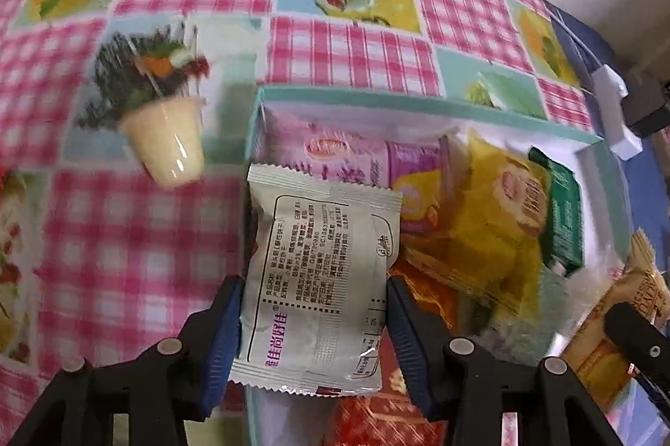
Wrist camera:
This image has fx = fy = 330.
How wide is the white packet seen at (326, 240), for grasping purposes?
4.6 cm or so.
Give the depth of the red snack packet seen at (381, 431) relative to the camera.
Maybe 10.8 cm.
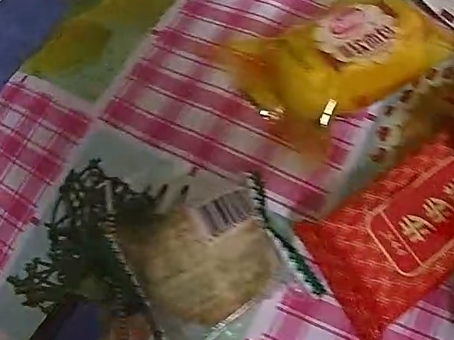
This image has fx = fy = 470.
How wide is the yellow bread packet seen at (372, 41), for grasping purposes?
4.5 cm or so.
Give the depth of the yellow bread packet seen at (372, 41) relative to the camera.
Maybe 20.0 cm.
